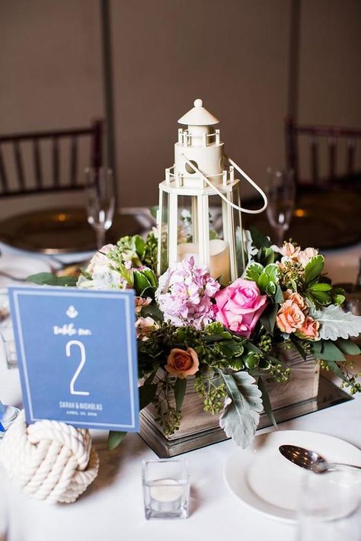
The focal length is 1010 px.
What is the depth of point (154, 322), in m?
1.271
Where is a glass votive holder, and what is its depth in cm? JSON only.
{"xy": [165, 488], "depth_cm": 117.9}
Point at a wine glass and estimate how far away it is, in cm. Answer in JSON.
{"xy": [100, 200], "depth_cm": 191.1}
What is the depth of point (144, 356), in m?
1.255
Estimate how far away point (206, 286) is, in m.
1.267
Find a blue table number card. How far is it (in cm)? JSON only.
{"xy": [77, 355], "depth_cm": 117.2}
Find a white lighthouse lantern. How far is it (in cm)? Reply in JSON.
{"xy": [202, 201], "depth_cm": 129.9}
